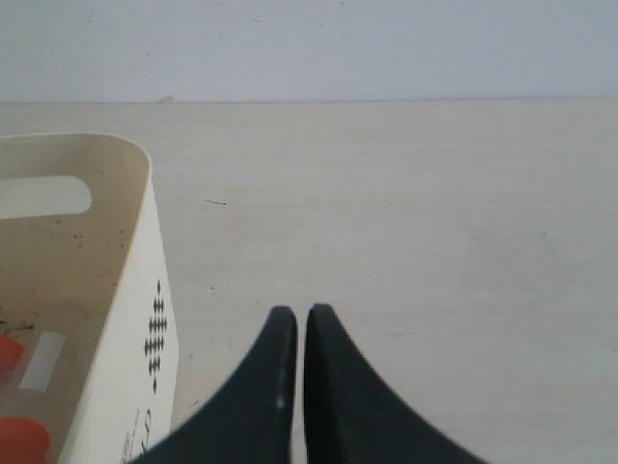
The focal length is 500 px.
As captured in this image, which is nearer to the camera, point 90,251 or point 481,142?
point 90,251

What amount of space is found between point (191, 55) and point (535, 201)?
0.435 metres

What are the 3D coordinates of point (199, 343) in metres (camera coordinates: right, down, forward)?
(-0.073, 0.074, 0.340)

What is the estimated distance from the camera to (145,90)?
2.164ft

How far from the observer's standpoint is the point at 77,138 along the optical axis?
270mm

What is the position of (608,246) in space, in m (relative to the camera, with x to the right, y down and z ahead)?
(0.240, 0.011, 0.410)

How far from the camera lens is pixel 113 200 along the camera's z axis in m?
0.293

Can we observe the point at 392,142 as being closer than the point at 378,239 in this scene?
No

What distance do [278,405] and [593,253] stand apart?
1.311 ft

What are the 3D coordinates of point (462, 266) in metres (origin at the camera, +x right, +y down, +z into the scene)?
(0.119, 0.027, 0.395)

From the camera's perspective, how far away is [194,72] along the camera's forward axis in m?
0.640

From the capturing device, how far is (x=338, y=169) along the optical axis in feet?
1.700

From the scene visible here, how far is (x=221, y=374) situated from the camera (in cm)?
32.0

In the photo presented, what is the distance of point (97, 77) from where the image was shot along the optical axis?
2.138 ft

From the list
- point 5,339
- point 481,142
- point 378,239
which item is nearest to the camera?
point 5,339

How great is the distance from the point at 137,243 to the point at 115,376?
5.6 cm

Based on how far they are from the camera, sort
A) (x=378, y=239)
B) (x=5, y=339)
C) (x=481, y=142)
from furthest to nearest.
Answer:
(x=481, y=142) > (x=378, y=239) > (x=5, y=339)

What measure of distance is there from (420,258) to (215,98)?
0.388 meters

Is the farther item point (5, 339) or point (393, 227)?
point (393, 227)

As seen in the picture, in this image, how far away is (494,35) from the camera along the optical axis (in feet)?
1.943

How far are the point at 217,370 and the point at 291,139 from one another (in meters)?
0.318

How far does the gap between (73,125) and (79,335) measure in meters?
0.371

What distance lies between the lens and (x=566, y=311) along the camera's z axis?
35.7cm
